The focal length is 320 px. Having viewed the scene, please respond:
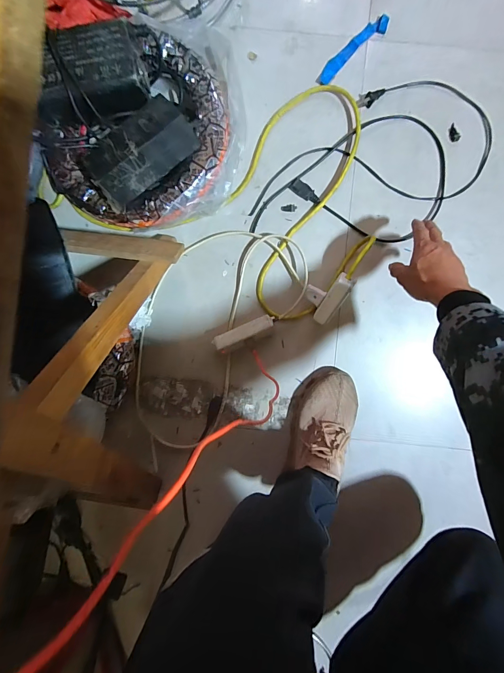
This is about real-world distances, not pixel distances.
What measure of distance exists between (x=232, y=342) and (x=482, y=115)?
0.649m

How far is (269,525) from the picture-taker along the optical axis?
1.410 feet

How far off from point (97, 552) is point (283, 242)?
0.747 meters

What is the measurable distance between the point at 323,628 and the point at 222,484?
0.355 metres

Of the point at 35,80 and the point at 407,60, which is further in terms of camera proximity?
the point at 407,60

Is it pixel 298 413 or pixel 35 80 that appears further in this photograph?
pixel 298 413

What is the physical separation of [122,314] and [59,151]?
36.5cm

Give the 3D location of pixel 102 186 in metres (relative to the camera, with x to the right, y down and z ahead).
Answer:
(-0.241, -0.245, 0.518)

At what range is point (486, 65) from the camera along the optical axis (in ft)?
1.860

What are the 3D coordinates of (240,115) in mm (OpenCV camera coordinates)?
(-20, -413, 575)

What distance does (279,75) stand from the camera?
604 millimetres

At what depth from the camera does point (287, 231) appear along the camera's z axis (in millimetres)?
620

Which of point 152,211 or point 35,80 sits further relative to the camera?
point 152,211

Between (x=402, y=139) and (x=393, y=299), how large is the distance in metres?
0.312

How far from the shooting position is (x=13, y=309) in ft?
0.380

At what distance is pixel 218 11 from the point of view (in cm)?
57.3

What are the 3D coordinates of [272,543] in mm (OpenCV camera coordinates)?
(29, 266, 423)

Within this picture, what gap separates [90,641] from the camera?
0.592 metres

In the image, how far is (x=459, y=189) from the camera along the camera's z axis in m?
0.588

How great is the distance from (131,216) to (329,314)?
40.4 cm

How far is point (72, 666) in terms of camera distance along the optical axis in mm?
566
